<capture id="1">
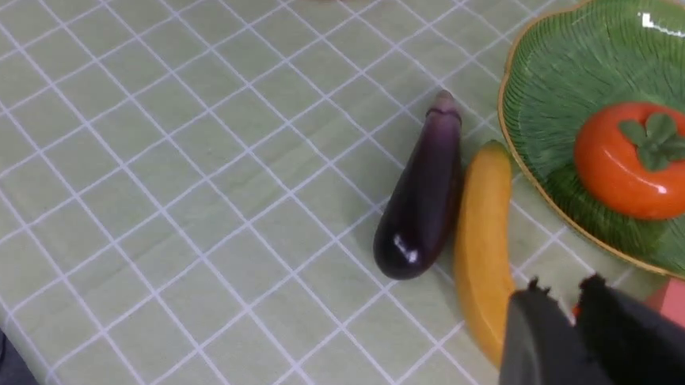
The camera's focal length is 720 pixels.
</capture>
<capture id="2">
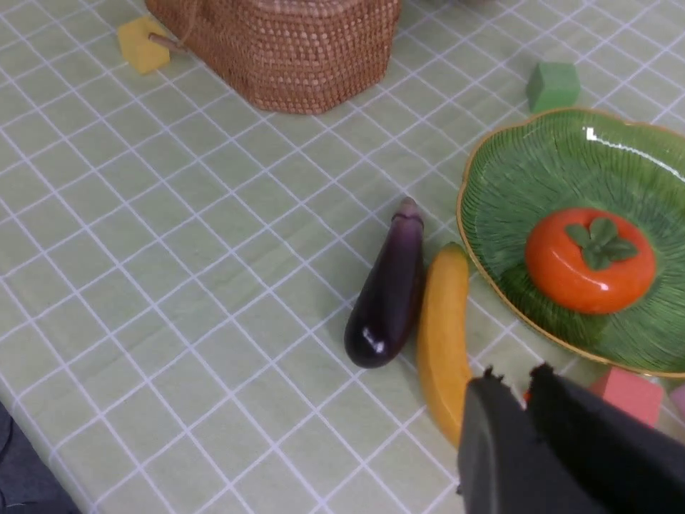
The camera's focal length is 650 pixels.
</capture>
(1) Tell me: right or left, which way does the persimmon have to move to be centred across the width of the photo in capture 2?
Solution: Left
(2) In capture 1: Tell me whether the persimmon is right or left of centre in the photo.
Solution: Right
